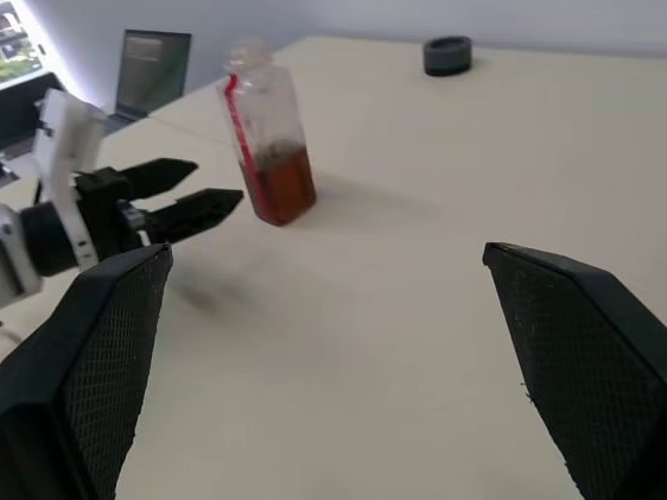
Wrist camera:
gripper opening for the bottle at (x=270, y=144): 2.2 inches.
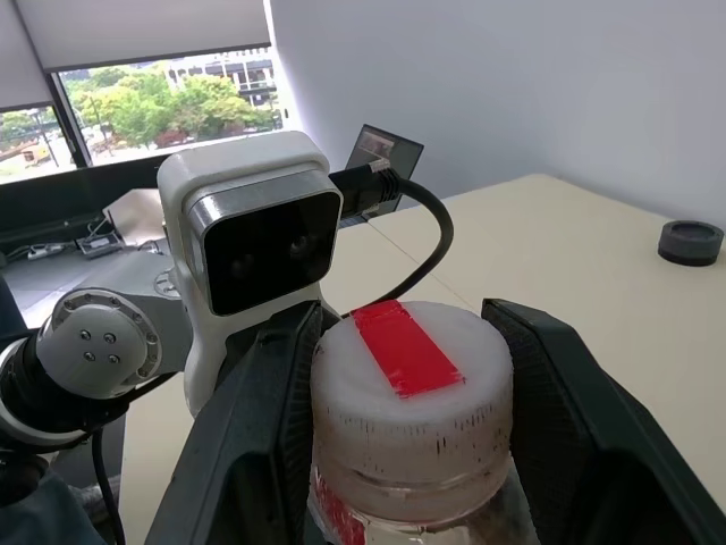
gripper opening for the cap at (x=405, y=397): 1.3 inches.
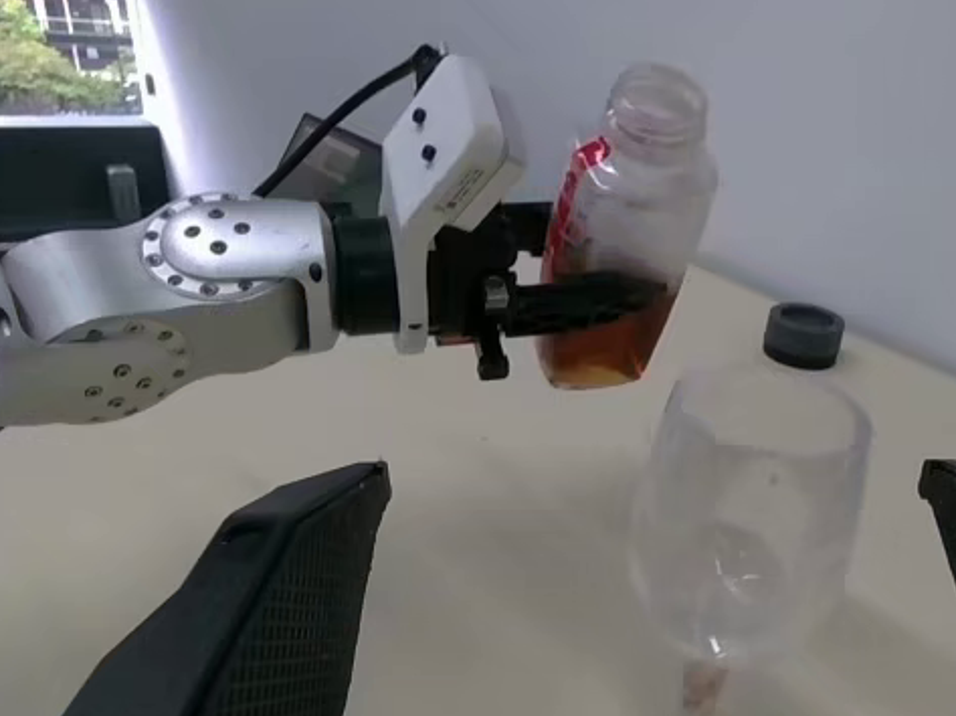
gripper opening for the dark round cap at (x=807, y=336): 2.3 inches.
